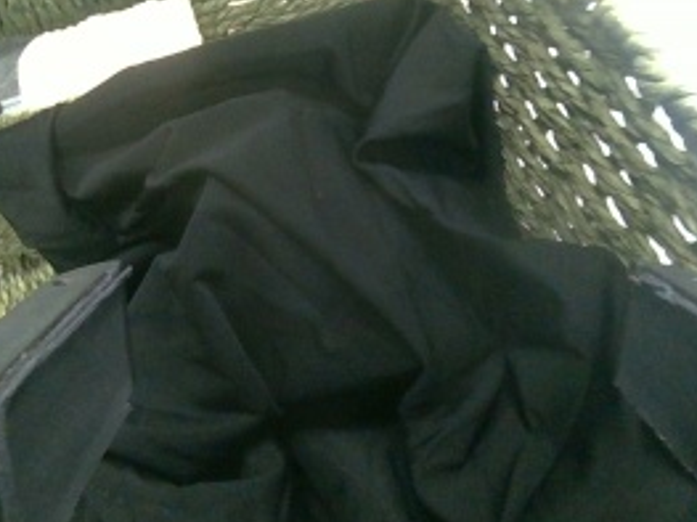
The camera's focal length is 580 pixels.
Who's closer to the camera, pixel [78, 152] or the crumpled black cloth at [332, 295]?
Answer: the crumpled black cloth at [332, 295]
Who's closer to the camera, pixel [420, 19] or pixel [594, 247]?
Answer: pixel [594, 247]
Judge whether pixel [600, 75] lies more than 10 cm away from the camera. Return a boolean.
Answer: true
Give me the range from the camera to pixel [115, 462].
Answer: 14.3 cm
The crumpled black cloth at [332, 295] from pixel [600, 144], distance?
Answer: 7.5 cm
